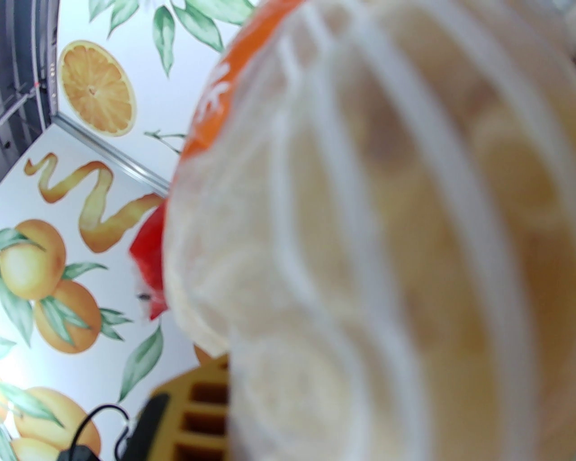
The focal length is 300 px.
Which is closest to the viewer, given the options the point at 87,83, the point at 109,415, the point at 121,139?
the point at 109,415

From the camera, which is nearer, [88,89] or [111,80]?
[111,80]

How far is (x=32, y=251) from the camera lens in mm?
562

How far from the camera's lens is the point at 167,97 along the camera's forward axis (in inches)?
21.37

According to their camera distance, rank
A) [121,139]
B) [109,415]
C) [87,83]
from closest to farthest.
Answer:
[109,415], [87,83], [121,139]

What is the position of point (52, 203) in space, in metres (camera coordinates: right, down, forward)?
(-0.575, -0.037, 0.632)

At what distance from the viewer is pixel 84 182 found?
2.289ft

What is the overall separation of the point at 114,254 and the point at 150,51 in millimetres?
486

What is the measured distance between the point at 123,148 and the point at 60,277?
0.381m

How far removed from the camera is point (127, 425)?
0.516 metres

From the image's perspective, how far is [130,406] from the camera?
0.544 metres

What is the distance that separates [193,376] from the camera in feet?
0.226

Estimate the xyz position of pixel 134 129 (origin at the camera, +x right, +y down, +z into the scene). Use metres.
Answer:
(-0.331, -0.215, 0.657)

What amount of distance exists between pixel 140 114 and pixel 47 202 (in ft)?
1.162

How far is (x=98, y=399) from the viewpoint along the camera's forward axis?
0.512 meters

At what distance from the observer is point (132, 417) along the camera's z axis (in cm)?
53.2

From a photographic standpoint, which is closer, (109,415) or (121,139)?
(109,415)

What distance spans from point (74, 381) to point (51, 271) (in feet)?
0.907

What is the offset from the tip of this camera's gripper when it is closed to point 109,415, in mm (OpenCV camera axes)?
(-386, 422, 416)

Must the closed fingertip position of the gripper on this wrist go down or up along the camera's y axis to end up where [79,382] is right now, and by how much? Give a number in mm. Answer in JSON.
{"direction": "down", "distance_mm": 340}

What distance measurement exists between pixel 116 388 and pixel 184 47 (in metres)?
0.737

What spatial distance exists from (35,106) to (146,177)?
261.9 centimetres

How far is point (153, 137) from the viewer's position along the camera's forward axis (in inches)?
25.75

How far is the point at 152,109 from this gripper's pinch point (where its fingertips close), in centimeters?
62.3

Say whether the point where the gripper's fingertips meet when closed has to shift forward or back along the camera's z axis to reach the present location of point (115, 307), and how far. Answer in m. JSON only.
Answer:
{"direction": "forward", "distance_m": 0.538}

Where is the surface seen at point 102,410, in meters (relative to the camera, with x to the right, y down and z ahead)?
(-0.399, 0.459, 0.503)

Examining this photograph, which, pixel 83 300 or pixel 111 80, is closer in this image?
pixel 111 80
